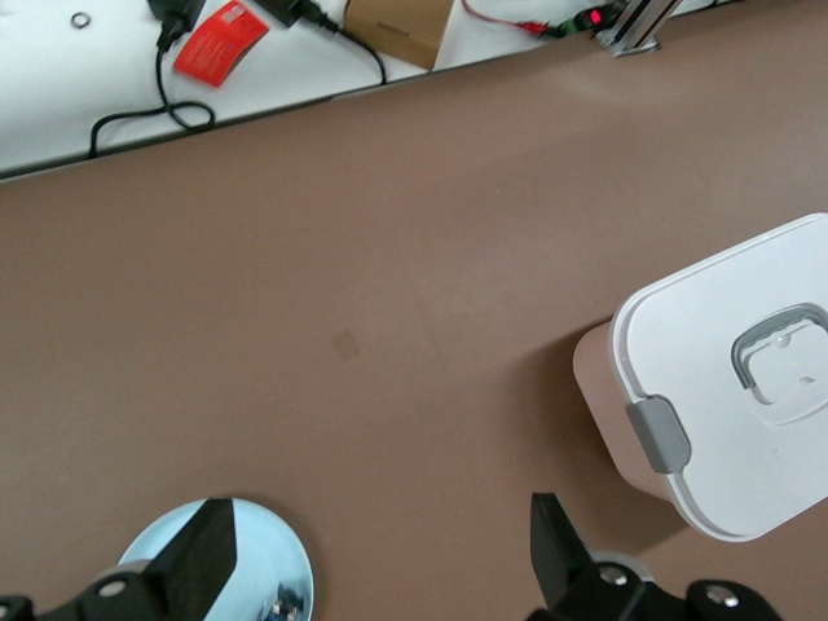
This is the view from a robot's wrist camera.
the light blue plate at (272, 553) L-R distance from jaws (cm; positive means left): 14
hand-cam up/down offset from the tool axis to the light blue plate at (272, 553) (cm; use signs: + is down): 20
